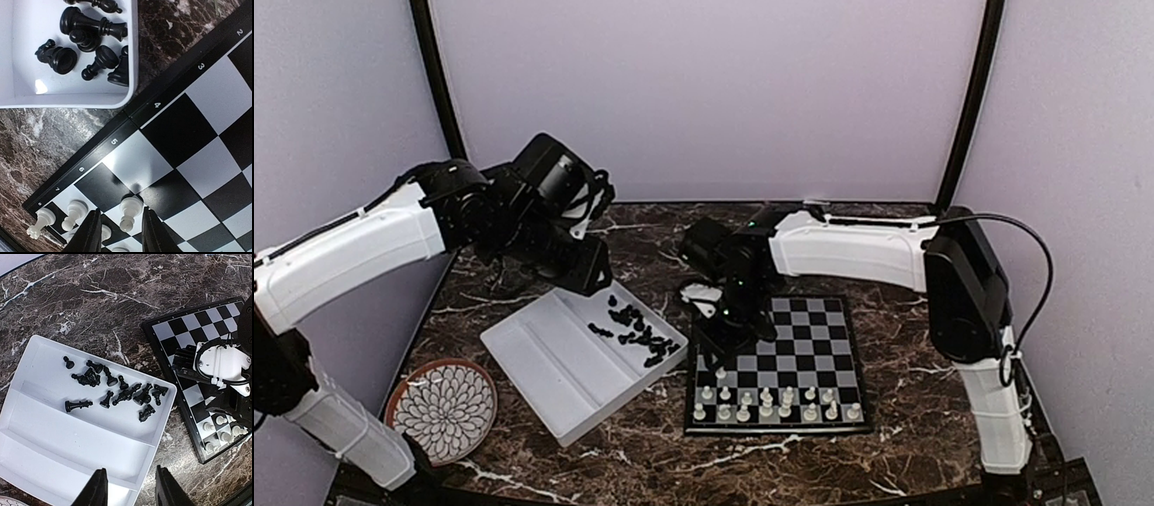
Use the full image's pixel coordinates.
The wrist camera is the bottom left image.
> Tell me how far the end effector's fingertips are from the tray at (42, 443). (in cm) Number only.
25.1
